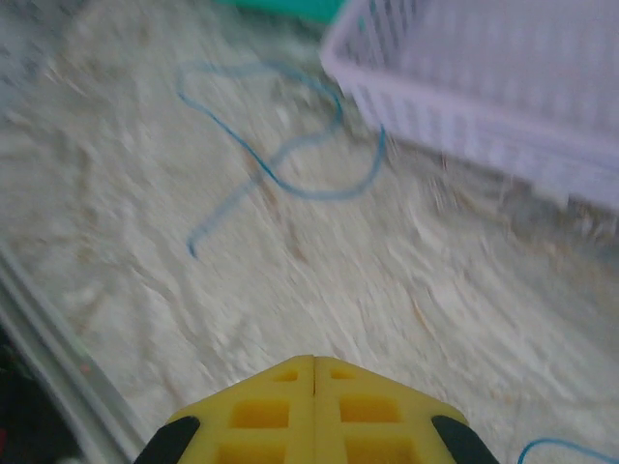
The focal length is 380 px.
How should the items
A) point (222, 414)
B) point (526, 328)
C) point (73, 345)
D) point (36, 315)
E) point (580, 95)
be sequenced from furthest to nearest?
point (36, 315)
point (73, 345)
point (580, 95)
point (526, 328)
point (222, 414)

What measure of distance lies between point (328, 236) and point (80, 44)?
1.264 feet

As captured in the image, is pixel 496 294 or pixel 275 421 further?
pixel 496 294

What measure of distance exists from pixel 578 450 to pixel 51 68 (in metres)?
0.584

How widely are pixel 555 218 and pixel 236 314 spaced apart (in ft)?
0.716

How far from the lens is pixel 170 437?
0.059m

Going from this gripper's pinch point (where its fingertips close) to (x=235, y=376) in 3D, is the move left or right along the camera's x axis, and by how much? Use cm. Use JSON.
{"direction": "left", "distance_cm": 5.4}

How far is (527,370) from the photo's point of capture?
0.686 ft

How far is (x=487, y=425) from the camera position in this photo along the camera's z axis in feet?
0.683

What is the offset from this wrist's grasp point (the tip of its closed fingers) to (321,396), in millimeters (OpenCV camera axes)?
(1, -5, -23)

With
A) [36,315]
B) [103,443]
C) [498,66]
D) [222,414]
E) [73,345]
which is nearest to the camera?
[222,414]

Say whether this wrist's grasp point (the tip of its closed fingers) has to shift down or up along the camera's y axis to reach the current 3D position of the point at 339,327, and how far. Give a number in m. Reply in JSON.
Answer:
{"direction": "down", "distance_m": 0.027}

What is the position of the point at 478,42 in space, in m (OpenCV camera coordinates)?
(0.120, -0.137, 0.268)

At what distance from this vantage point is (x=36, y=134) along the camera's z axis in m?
0.409

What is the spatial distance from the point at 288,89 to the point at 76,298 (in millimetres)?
258

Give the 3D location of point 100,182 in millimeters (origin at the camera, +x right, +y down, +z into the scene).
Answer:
(-201, -48, 357)

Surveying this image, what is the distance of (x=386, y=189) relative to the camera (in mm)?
264

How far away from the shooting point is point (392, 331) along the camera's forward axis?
9.36 inches

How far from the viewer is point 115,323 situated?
1.010 feet

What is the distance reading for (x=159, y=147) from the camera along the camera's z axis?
13.56 inches

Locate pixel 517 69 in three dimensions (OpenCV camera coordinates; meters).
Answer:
(0.141, -0.111, 0.254)

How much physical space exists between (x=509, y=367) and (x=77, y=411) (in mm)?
317

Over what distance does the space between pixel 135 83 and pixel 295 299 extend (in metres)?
0.283

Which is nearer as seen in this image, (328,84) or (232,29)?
(328,84)

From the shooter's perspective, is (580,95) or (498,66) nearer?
(580,95)

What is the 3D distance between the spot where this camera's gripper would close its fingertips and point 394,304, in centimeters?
15.8

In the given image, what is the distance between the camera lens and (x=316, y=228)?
0.895 ft
